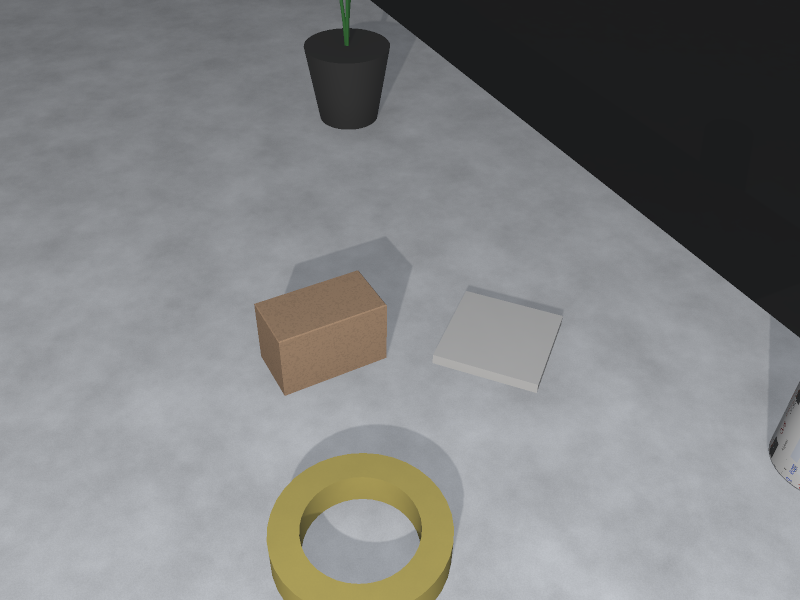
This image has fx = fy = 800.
nearer the camera? the surface at (525, 282) or the surface at (337, 480) The surface at (337, 480).
What's the z-distance of the tile located at (499, 341) from the camera in mm? 646 millimetres.
Work out whether the surface at (268, 543) or the box located at (321, 331) is the more distant one. The box located at (321, 331).
How much more depth does the surface at (559, 110) have than the surface at (315, 295) in mm? 1852 millimetres.
Is the surface at (530, 317) less than 400 millimetres from the camera? (Y/N) N.
Say the depth of the surface at (55, 230). In mm, please. 766 millimetres.
